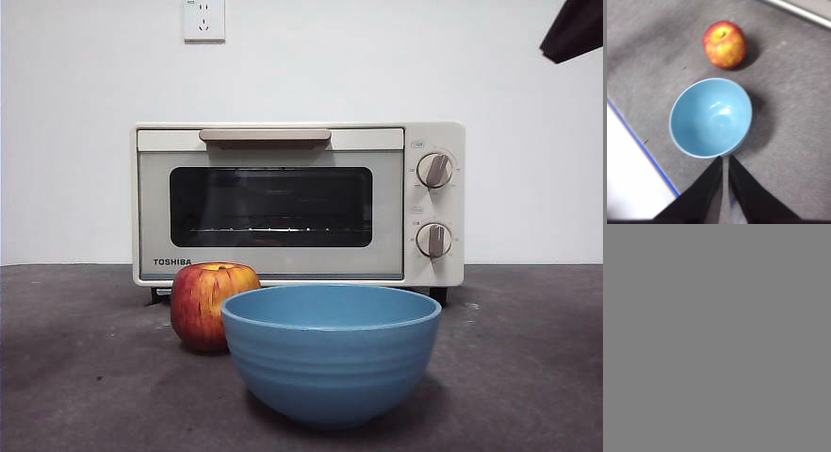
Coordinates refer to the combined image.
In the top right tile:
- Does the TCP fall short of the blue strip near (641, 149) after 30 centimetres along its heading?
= no
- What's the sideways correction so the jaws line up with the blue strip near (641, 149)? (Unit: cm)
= left by 14.3
